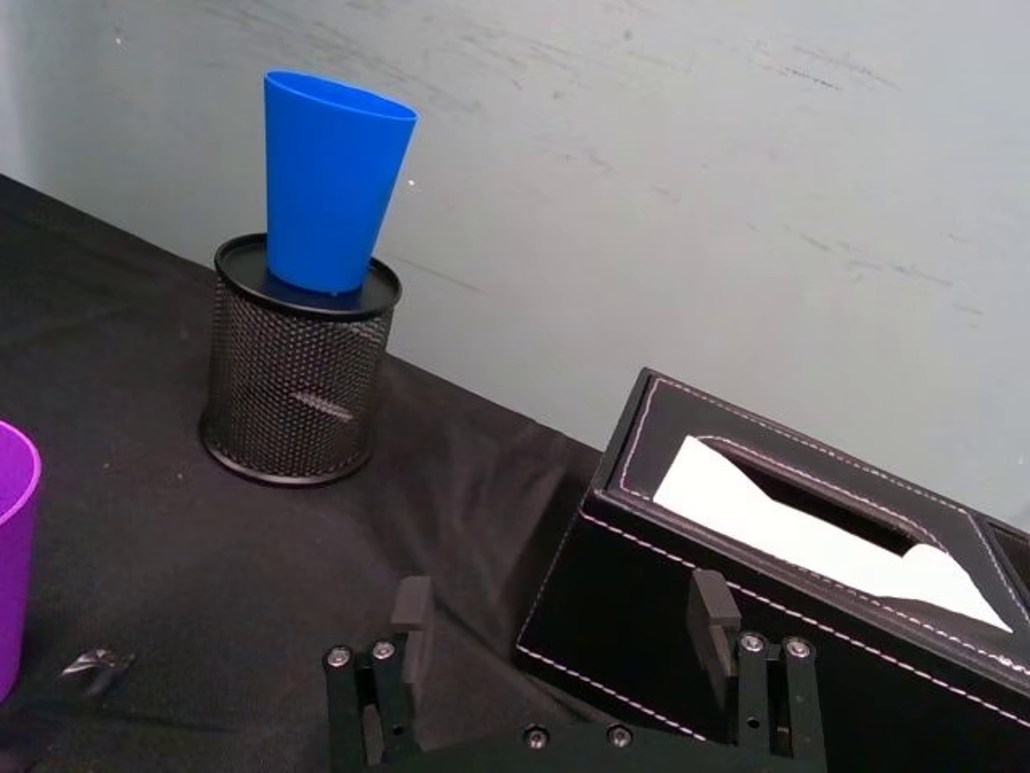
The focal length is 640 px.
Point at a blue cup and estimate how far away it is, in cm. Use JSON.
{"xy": [338, 137], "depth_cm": 24.4}
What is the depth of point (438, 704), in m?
0.234
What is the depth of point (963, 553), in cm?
25.8
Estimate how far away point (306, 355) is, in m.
0.272
